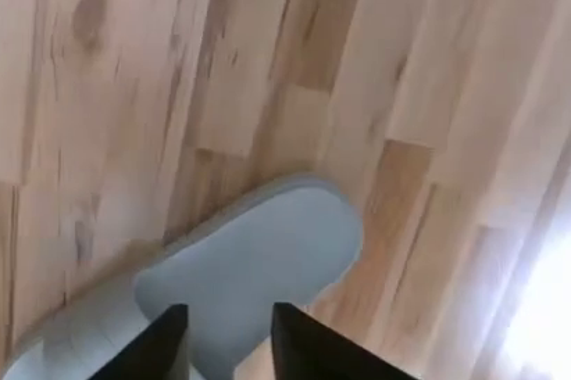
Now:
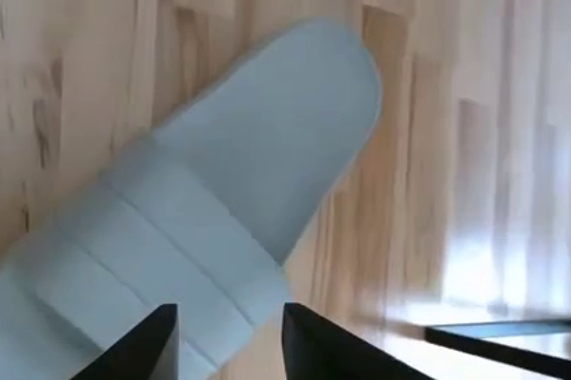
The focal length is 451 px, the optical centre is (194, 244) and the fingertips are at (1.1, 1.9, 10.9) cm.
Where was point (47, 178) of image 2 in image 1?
[81, 271]
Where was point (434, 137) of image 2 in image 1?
[437, 258]
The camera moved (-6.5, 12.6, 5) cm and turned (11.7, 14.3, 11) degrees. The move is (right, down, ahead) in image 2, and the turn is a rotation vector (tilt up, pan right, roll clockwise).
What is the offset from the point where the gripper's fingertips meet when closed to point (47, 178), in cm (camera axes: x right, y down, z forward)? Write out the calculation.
Same point in image 1: (81, 271)
Lens distortion: small
Without the rotation = (81, 271) rotated by (-11.7, -14.3, -11) degrees = (-39, 410)
Parallax in y = 410 - 178 = 232 px
Pixels from centre = 410 - 244 = 166 px
Depth = (focal length * move down - pixels from centre * move ahead) / parallax = (451 * 12.6 - 166 * 5) / 232 = (5682.6 - 830) / 232 = 4852.6 / 232 = 20.9 cm
Right of the camera = (x - centre x) * depth / focal length = (47 - 194) * 20.9 / 451 = -6.8 cm
Down from the camera = (y - centre y) * depth / focal length = (178 - 244) * 20.9 / 451 = -3.1 cm
From the fingertips = (right, down, depth) - fingertips = (-6.8, -3.1, 20.9) - (1.1, 1.9, 10.9) = (-7.9, -5.0, 10.0) cm
Would closing now pinch that exact spot? no
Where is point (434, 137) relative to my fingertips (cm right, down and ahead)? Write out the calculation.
Same point in image 1: (437, 258)
Lens distortion: small
Without the rotation = (437, 258) rotated by (-11.7, -14.3, -11) degrees = (316, 313)
Parallax in y = 313 - 137 = 176 px
Pixels from centre = 313 - 244 = 69 px
Depth = (focal length * move down - pixels from centre * move ahead) / parallax = (451 * 12.6 - 69 * 5) / 176 = (5682.6 - 345) / 176 = 5337.6 / 176 = 30.3 cm
Right of the camera ~ 16.3 cm
Down from the camera ~ -7.3 cm
From the fingertips = (right, down, depth) - fingertips = (16.3, -7.3, 30.3) - (1.1, 1.9, 10.9) = (15.2, -9.2, 19.4) cm
Would closing now pinch that exact spot? no
